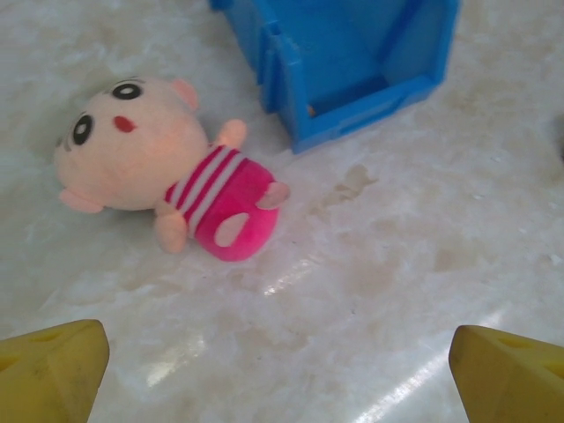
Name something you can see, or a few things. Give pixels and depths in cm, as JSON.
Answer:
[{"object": "bin", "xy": [352, 62], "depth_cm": 37.8}]

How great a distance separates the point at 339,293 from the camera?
1.058ft

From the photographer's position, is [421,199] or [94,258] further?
[421,199]

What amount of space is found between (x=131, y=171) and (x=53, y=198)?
0.13 m

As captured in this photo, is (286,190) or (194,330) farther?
(194,330)

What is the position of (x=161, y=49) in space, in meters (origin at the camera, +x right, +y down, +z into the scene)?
(-0.122, -0.175, 0.365)

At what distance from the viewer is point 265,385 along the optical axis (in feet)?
0.98

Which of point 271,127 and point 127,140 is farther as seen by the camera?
point 271,127

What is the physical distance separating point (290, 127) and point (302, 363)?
220 millimetres

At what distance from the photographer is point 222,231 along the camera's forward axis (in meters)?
0.25

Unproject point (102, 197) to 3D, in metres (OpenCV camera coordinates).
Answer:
(-0.130, -0.012, 0.258)

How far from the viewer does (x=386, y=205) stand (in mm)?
345

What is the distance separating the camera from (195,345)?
30.2cm

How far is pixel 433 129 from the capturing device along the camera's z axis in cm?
36.9

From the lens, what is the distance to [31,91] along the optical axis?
34.4 cm

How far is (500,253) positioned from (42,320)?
1.416 ft

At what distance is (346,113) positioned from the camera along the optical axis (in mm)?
306

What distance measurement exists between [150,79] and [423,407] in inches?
14.38
